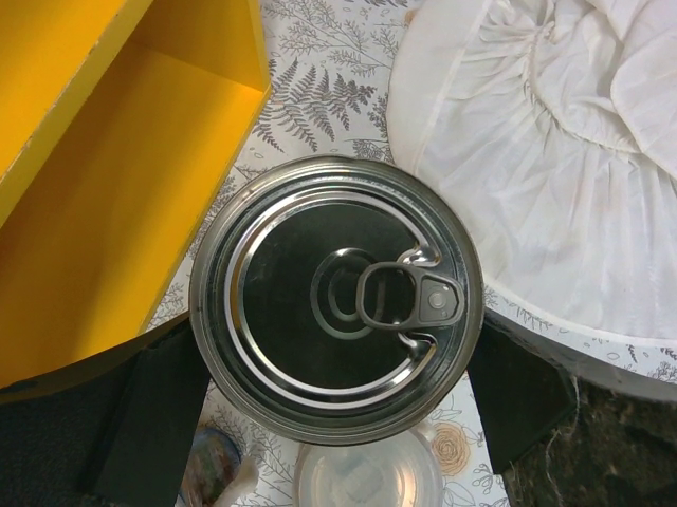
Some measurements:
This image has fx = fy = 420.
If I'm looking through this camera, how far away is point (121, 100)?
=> 35.9 centimeters
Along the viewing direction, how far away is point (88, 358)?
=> 9.4 centimeters
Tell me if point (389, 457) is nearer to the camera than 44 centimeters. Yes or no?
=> Yes
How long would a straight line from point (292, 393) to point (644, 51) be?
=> 44.1 centimeters
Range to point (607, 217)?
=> 37.0 centimeters
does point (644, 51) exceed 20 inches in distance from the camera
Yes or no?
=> No
